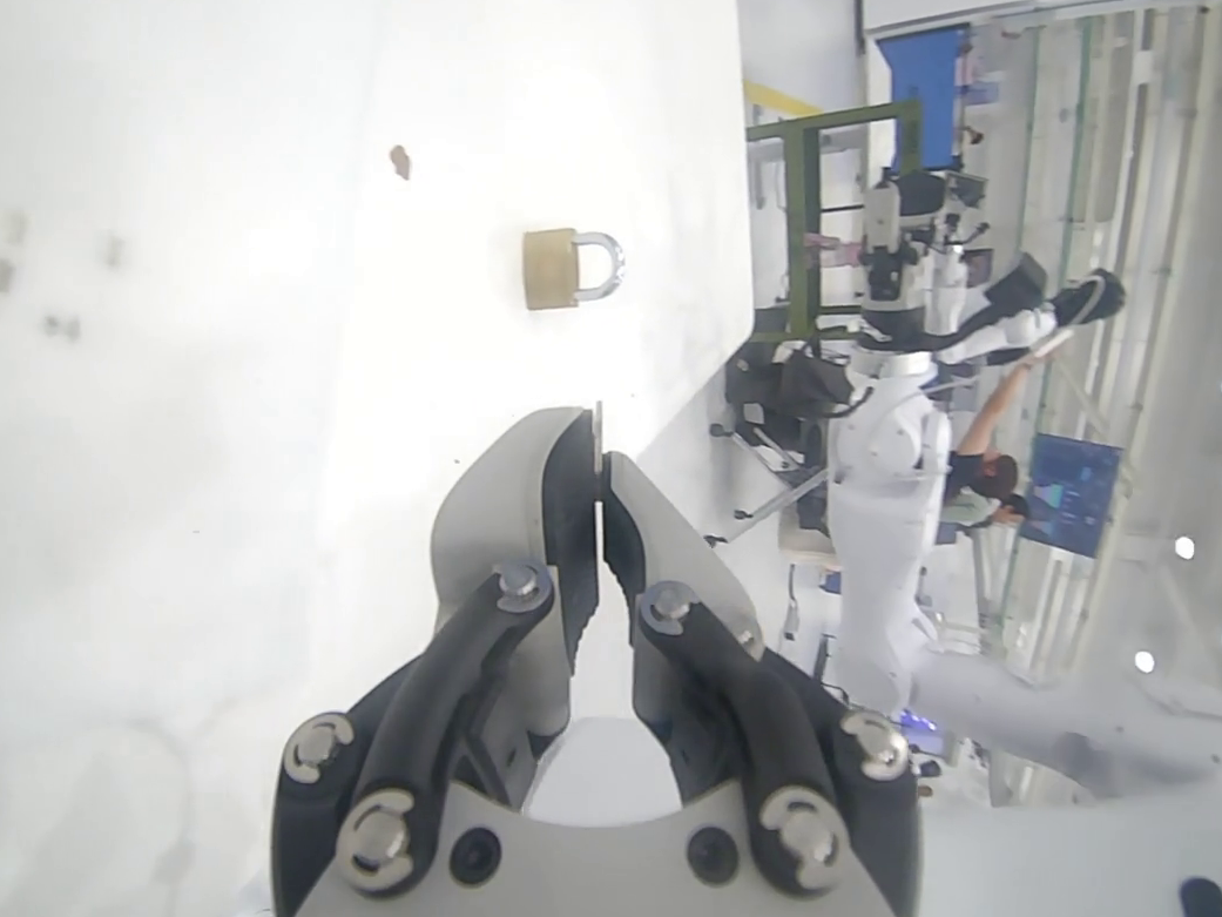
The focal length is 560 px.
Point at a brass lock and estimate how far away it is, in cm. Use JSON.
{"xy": [553, 267], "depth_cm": 32.5}
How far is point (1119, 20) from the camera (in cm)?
367.5
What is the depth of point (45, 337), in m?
0.14
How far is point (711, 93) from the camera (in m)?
0.57
